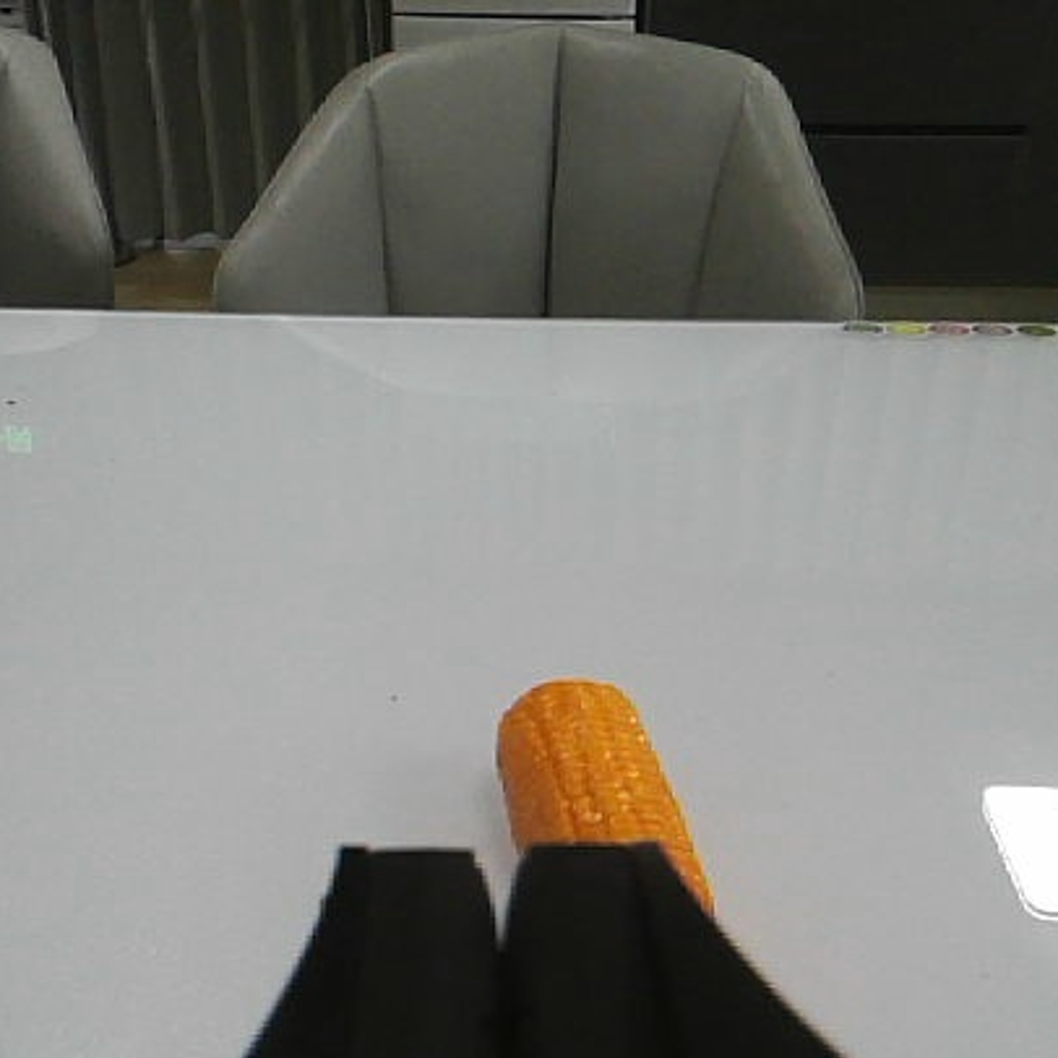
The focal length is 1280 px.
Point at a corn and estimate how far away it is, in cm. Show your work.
Position in the image: (595, 767)
Edges: (515, 836), (670, 782)
Span in the image = √((670 − 515)² + (836 − 782)²) = 164 px
Real span ≈ 4.6 cm
Depth = focal length × real span / span in the image = 1280 × 4.6 / 164 = 35.9 cm
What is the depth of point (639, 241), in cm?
97.7
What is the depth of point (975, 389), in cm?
74.7
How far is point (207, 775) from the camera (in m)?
0.420
